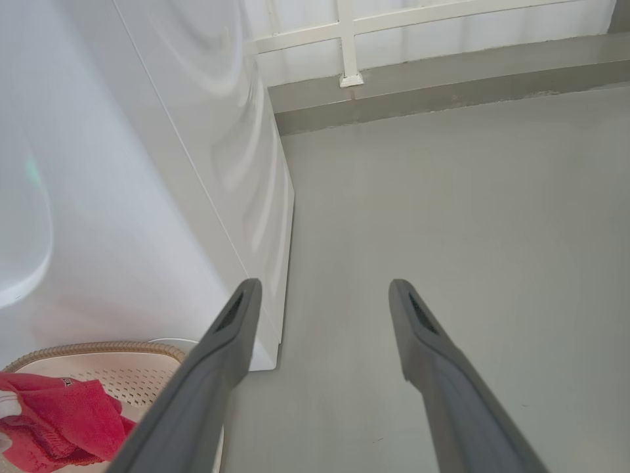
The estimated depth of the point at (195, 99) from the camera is 12.6in.
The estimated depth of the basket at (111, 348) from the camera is 15.3in.
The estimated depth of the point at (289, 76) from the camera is 48.2in.
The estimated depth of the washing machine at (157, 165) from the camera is 9.5in.
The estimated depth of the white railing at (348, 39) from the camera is 40.9in.
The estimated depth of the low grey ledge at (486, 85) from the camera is 39.0in.
